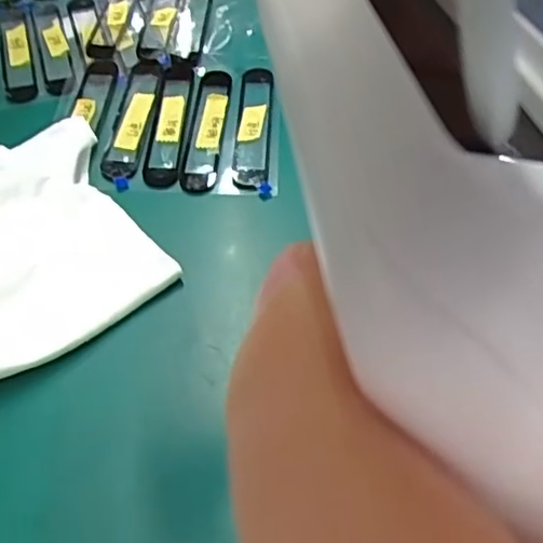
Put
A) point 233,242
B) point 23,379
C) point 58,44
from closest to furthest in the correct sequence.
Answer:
point 23,379, point 233,242, point 58,44

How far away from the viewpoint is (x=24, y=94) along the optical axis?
0.997 ft

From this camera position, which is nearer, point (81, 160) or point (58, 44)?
point (81, 160)

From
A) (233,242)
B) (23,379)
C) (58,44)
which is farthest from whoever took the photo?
(58,44)

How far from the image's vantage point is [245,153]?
11.16 inches

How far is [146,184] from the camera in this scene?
272mm

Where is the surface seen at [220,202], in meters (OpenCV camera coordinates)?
(-0.021, -0.029, 0.267)

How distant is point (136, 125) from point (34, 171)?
52 millimetres

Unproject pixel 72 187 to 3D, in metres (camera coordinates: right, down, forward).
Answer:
(-0.081, -0.034, 0.259)

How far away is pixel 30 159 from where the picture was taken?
0.894 ft

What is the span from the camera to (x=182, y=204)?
267 mm

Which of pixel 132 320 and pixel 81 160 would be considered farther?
pixel 81 160

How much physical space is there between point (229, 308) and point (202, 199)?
56 mm

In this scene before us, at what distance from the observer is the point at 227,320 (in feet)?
0.762

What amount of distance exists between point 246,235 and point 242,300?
0.032 m

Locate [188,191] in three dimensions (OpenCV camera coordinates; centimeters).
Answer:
(-3.5, -3.4, 27.0)

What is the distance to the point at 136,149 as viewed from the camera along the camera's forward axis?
0.283m

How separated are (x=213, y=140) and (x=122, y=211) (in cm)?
5.6

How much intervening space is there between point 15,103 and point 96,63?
4.4cm

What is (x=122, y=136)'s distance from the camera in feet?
0.939

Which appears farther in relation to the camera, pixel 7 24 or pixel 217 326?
pixel 7 24

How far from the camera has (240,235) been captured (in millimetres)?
256
